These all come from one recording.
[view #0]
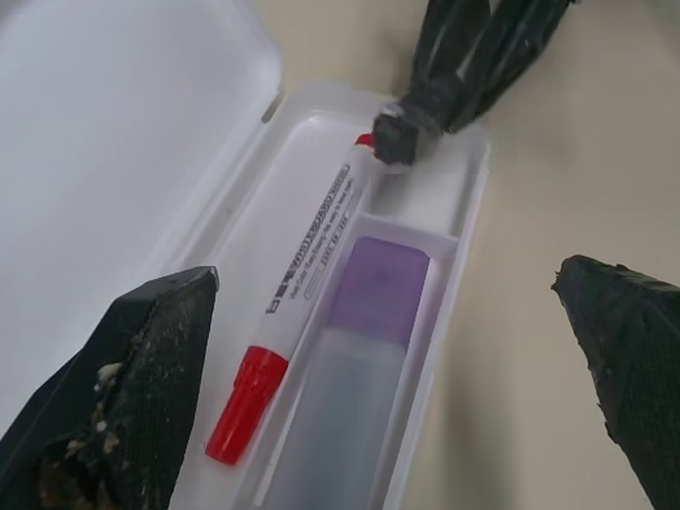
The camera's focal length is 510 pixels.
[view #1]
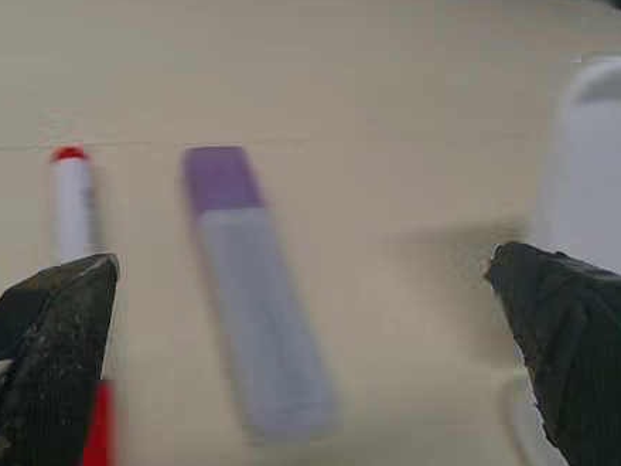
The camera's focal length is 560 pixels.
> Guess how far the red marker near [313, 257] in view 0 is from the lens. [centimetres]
17.7 cm
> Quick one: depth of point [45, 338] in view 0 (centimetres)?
14.4 cm
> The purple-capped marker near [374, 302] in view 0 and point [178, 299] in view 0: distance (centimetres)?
9.0 cm
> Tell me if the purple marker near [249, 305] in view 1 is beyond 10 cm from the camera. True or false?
true
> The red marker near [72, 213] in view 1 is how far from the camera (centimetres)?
20.1 cm
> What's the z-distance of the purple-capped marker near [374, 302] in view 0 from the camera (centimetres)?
16.5 cm
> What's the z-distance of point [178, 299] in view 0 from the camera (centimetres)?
8.3 cm
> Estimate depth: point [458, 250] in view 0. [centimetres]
17.7 cm
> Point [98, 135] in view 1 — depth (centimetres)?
23.9 cm
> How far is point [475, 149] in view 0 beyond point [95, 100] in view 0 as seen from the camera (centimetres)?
5.3 cm
